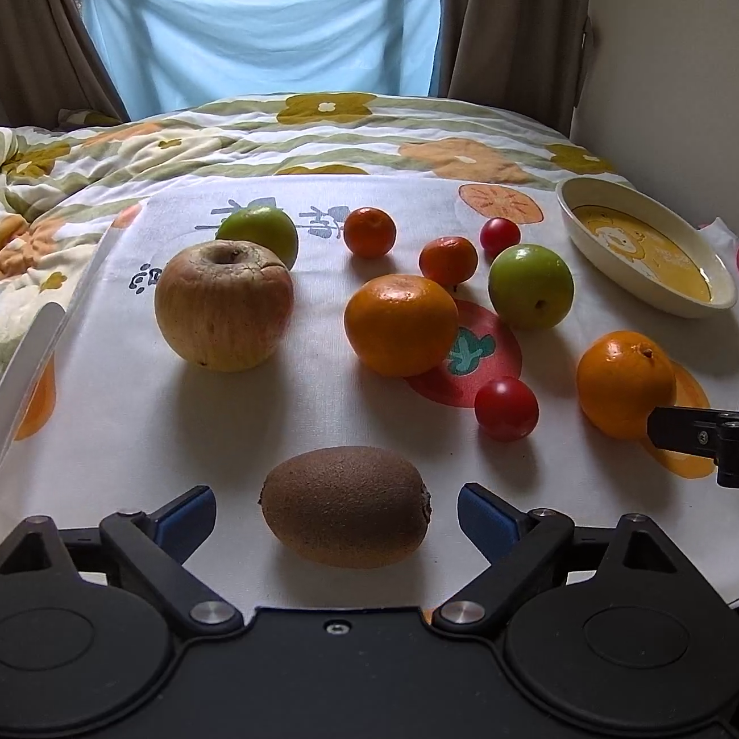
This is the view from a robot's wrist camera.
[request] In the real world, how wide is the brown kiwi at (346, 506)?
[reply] 63 millimeters
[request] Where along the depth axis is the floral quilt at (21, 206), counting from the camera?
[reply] 714 millimeters
